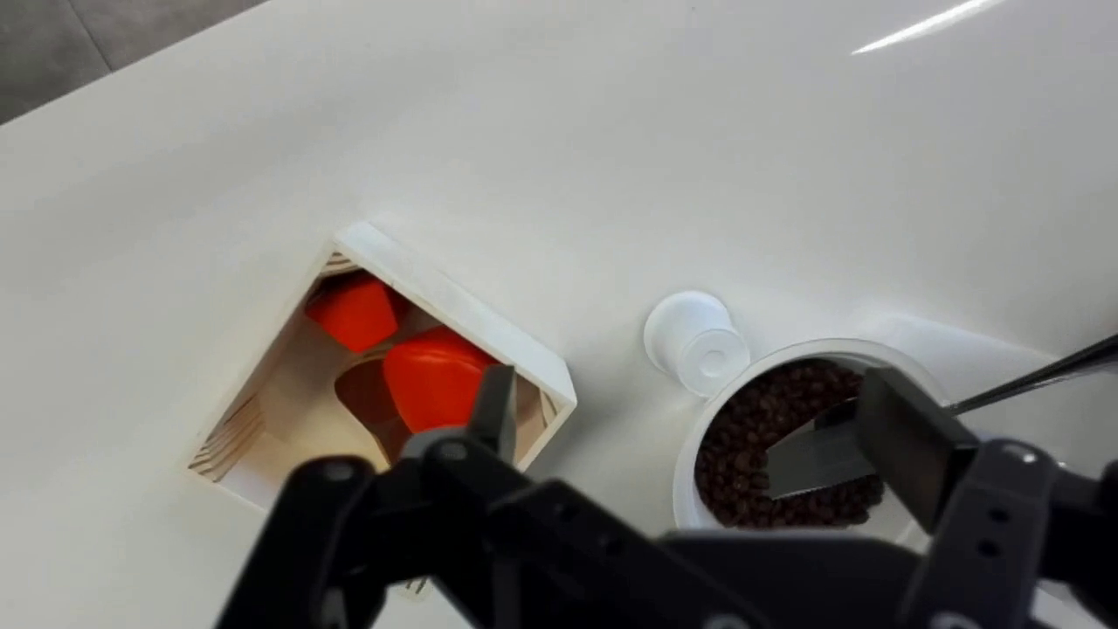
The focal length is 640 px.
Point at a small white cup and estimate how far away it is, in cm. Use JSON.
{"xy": [694, 341], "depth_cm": 31.2}
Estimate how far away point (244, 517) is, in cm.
36.6
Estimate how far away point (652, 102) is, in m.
0.325
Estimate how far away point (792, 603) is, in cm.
8.3
